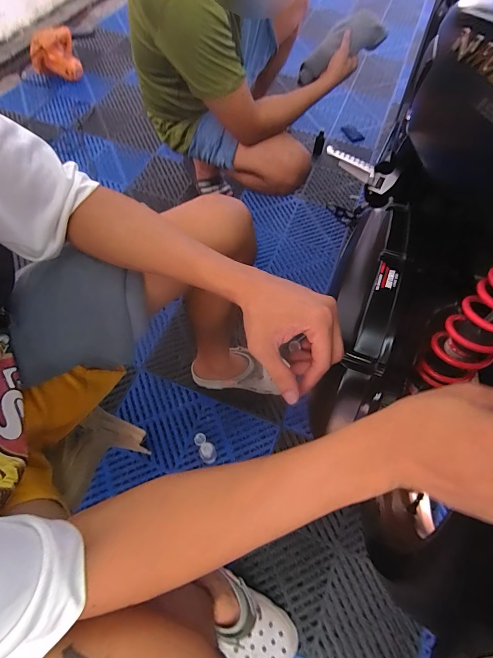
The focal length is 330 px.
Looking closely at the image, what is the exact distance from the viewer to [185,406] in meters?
0.853

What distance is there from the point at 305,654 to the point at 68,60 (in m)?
2.047

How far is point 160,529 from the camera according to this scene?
0.809ft

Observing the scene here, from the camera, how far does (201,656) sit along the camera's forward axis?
255 millimetres

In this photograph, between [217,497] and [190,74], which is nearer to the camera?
[217,497]

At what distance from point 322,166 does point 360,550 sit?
1.239 metres

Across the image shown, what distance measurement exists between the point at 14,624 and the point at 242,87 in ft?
2.841

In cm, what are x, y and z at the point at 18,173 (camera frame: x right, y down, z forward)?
(-21.8, -14.8, 31.7)

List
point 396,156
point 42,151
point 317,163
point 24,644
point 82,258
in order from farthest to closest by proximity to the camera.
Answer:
point 317,163 > point 396,156 > point 82,258 > point 42,151 > point 24,644

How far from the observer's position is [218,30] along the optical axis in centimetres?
61.1

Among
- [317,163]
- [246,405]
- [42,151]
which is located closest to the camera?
[42,151]

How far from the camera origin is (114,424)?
66.6 cm

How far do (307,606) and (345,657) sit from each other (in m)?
0.103

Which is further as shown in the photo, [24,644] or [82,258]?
[82,258]

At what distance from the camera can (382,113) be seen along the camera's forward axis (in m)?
1.408

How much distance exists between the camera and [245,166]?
34.09 inches

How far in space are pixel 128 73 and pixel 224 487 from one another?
5.923 ft

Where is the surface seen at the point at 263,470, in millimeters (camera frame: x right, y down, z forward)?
(13, 114, 268)

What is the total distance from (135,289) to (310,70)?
2.590 ft

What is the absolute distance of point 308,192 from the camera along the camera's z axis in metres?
1.256

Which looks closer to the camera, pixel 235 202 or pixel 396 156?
pixel 235 202

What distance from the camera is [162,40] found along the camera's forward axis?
25.08 inches

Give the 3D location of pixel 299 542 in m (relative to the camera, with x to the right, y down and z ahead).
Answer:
(0.116, 0.469, 0.732)
